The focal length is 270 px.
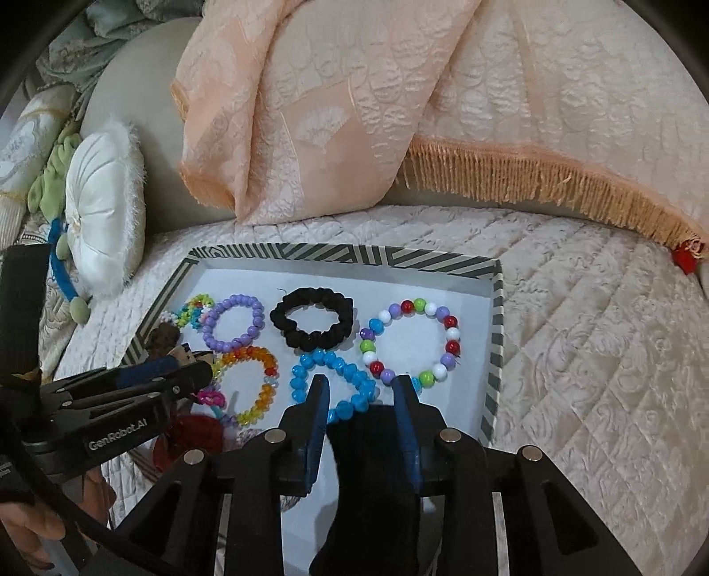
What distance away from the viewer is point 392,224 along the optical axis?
26.6 centimetres

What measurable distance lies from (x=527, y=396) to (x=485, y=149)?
192 millimetres

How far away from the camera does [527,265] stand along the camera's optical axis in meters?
0.194

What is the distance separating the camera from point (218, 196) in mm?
335

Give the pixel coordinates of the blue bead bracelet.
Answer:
[330,377]

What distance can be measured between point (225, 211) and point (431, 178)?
35.4 centimetres

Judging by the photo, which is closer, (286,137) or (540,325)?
(540,325)

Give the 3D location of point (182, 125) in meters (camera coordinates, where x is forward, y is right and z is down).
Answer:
(0.293, -0.279, -0.303)

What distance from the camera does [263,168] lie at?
29.0 centimetres

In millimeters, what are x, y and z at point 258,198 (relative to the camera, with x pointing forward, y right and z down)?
(321, -129, -153)

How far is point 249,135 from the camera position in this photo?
244 mm

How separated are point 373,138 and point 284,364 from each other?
8.02 inches

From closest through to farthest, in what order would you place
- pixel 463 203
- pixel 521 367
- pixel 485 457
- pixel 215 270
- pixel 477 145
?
pixel 485 457
pixel 521 367
pixel 477 145
pixel 463 203
pixel 215 270

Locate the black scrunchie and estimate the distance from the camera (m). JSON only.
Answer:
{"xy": [312, 323], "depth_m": 0.214}

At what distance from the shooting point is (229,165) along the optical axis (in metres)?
0.283

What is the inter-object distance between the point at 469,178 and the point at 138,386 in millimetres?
287

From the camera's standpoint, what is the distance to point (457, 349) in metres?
0.164

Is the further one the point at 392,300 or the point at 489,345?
the point at 392,300

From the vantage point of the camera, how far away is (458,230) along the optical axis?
237mm
